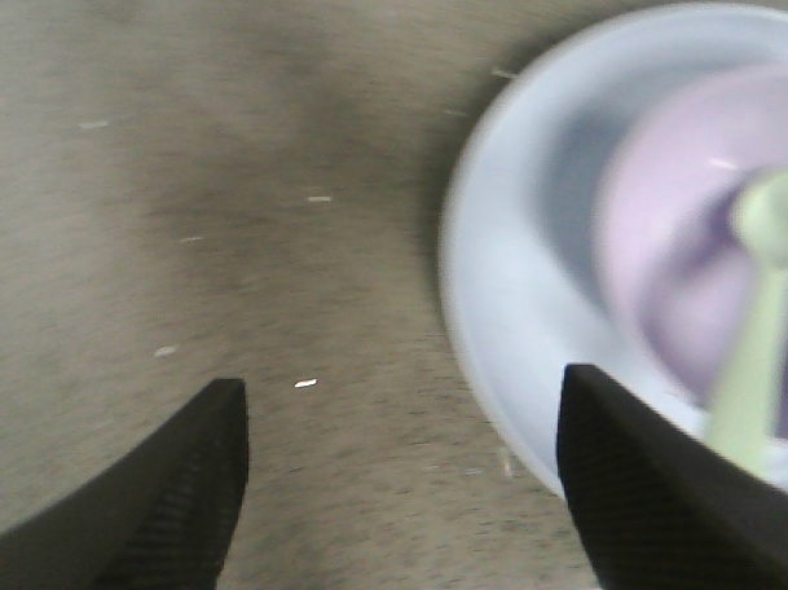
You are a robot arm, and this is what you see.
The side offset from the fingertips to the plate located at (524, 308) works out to 5.6 cm to the right.
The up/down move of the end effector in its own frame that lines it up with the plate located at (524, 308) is 5.5 cm down.
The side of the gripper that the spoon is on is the right.
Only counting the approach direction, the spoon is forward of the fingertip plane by 15.9 cm.
